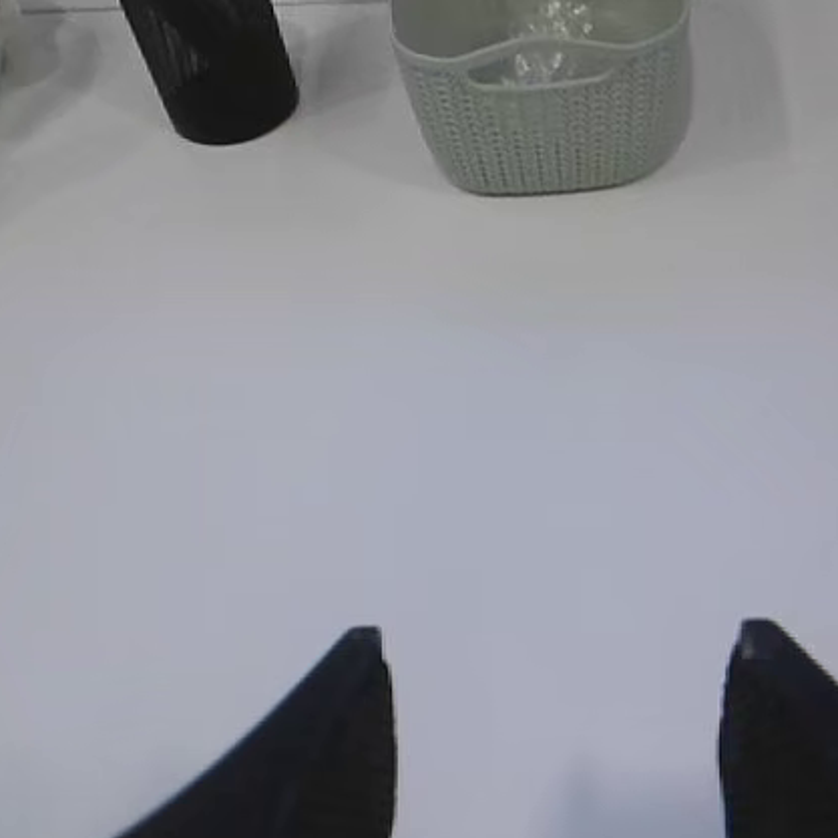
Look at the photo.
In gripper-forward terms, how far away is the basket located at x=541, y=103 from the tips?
40.7 centimeters

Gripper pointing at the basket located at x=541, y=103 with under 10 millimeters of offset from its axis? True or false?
false

